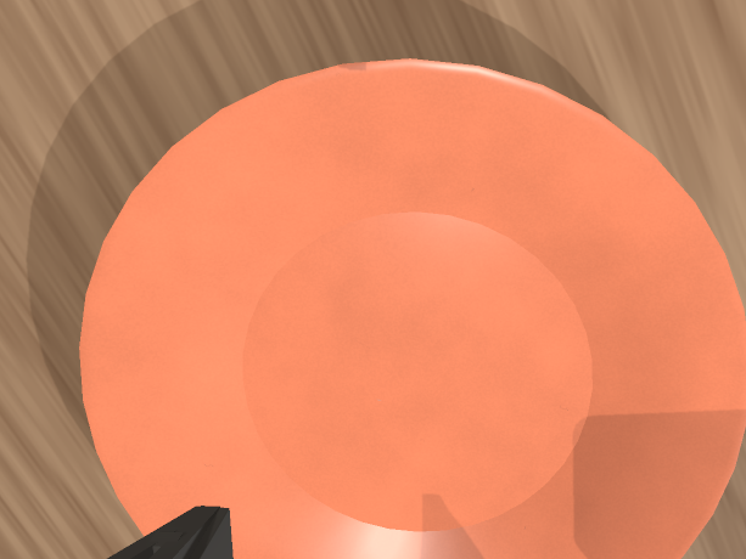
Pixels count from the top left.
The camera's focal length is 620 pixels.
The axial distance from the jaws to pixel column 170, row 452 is 3 inches.
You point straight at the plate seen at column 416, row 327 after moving 1 inch to the left and 0 inches up.
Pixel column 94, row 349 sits 6 inches from the gripper's fingertips.
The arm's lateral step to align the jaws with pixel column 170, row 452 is 4 inches to the left.
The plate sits 8 inches from the camera.
